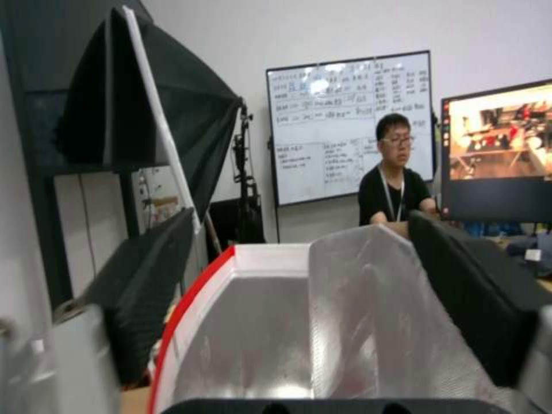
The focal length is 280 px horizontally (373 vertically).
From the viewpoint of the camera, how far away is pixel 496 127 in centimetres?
94.0

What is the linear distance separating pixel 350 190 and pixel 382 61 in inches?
35.54

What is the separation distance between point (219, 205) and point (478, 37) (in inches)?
107.62

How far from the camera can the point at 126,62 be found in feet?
3.506

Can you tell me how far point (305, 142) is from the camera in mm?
2488

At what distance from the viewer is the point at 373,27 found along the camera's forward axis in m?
2.556

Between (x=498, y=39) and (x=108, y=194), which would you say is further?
(x=498, y=39)

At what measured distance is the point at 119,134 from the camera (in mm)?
1009

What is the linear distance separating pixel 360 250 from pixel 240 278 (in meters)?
0.153

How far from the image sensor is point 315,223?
2.894 metres

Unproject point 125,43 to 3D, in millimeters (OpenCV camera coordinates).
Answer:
(-584, -472, 1061)

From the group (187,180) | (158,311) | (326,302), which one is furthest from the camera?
(187,180)

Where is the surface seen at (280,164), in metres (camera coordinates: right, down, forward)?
(0.027, -0.288, 2.486)

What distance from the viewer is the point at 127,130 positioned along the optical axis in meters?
1.056

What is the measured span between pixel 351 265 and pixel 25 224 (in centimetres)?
88.8

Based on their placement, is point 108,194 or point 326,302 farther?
point 108,194

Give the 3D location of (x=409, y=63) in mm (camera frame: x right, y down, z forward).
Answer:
(1189, -970, 2492)

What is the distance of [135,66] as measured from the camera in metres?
1.128

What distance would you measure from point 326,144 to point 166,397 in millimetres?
2427

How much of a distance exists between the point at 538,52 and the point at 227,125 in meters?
3.158

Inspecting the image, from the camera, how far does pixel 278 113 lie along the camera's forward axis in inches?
95.42

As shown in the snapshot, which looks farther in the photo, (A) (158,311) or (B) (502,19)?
(B) (502,19)

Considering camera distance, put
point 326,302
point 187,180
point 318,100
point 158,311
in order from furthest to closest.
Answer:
point 318,100 > point 187,180 > point 326,302 > point 158,311
